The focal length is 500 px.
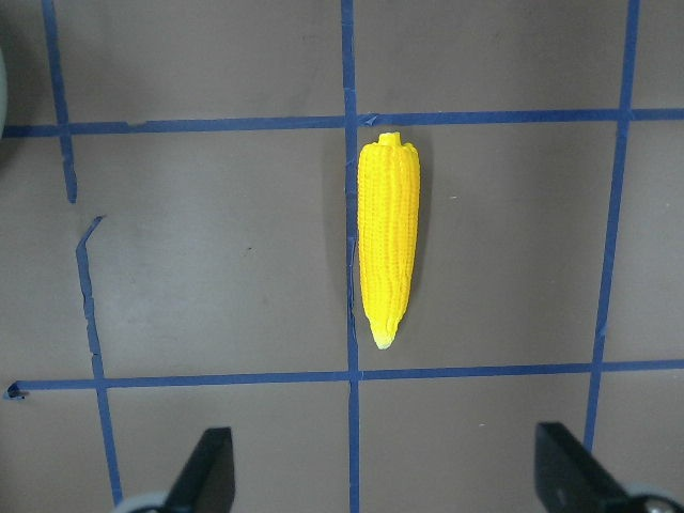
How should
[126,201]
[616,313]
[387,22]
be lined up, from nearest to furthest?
[387,22] → [126,201] → [616,313]

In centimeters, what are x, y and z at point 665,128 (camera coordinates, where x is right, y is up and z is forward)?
(28.1, 11.2, 43.3)

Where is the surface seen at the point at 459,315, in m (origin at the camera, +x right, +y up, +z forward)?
(0.108, -0.056, 0.470)

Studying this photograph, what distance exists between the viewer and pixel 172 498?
0.11 m

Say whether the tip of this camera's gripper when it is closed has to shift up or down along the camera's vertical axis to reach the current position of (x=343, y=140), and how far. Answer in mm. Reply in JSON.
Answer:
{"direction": "up", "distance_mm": 158}

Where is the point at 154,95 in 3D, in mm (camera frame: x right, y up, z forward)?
(-160, 136, 418)

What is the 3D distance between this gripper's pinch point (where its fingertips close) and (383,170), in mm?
264

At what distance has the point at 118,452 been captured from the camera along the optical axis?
1.633 ft

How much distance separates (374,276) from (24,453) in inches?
15.73

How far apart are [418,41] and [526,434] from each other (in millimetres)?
389

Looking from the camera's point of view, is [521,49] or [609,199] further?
[609,199]

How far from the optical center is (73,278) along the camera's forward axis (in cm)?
45.4

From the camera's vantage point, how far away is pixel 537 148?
43.4cm

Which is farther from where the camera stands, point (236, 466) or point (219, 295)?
point (236, 466)

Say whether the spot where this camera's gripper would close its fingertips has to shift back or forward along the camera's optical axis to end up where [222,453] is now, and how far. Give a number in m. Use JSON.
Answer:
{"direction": "back", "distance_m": 0.027}

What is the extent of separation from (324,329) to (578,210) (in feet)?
0.84

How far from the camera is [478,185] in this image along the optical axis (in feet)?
1.45

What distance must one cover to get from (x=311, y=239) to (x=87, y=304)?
0.22 meters

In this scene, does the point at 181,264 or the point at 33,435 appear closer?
the point at 181,264

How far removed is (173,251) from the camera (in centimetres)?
45.0

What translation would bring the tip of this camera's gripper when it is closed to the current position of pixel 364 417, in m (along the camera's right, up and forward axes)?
(0.009, -0.102, 0.333)

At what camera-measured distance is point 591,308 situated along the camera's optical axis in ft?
1.54

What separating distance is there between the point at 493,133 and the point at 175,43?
0.909 feet

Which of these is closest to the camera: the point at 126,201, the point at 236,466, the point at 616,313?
the point at 126,201

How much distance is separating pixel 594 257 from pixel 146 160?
0.41 meters

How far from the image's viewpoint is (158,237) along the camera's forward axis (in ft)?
1.47

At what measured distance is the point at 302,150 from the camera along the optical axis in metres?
0.43
